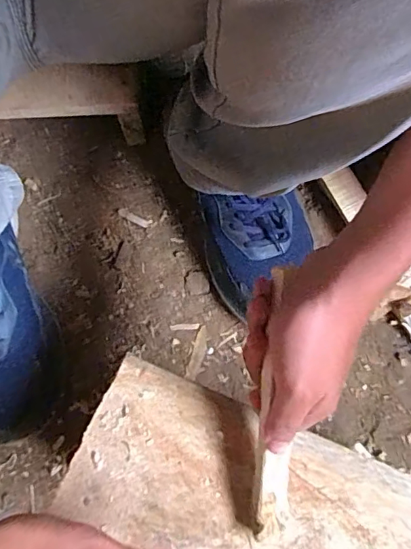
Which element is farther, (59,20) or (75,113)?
(75,113)

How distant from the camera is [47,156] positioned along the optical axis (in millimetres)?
563

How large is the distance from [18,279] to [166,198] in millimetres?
180

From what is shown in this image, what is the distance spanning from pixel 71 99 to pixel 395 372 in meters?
0.42

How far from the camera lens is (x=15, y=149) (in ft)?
1.84

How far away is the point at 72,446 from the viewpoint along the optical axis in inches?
19.41

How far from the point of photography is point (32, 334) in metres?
0.48

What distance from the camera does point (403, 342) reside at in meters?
0.52

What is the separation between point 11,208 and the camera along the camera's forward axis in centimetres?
42.5

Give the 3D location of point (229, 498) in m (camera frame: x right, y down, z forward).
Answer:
(0.017, 0.153, 0.362)

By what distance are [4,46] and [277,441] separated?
13.25 inches

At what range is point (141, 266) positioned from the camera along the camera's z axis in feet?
1.76

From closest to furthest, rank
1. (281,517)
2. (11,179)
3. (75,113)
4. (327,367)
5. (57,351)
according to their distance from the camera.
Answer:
(327,367)
(281,517)
(11,179)
(75,113)
(57,351)

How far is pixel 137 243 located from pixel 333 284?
0.31 m

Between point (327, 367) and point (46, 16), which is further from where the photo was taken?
point (46, 16)

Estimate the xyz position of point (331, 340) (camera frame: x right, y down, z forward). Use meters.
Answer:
(0.071, 0.036, 0.281)

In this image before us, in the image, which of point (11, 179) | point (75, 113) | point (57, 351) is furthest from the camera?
point (57, 351)

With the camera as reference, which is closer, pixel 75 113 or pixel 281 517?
pixel 281 517

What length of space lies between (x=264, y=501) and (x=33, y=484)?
0.25 metres

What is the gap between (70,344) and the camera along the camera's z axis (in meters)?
0.52

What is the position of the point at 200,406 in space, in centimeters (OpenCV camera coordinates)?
(-0.3, 9.5, 37.4)

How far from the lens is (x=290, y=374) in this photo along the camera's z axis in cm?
28.6

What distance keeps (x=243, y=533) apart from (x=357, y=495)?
0.08 metres
